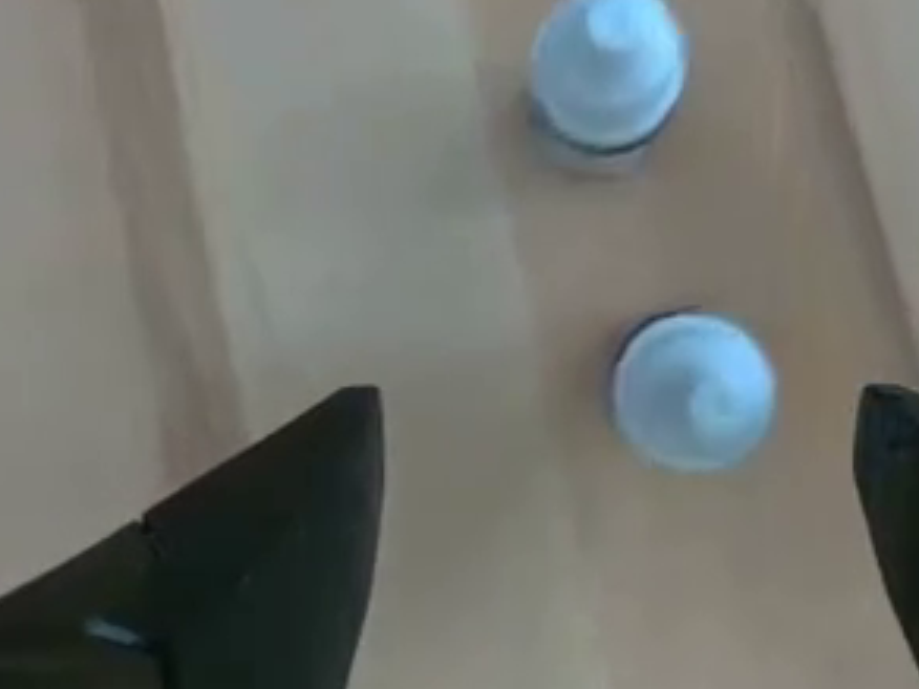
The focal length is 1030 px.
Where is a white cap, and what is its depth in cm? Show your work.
Pixel: (608, 39)
Opposite edges: (533, 66), (684, 66)
Apparent size = 684 - 533 = 151 px
Actual size: about 1.7 cm
Distance from the camera = focal length * actual size / apparent size = 1030 * 1.7 / 151 = 11.6 cm
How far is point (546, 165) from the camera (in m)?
0.153
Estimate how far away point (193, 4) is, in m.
0.155
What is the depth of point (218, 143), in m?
0.154
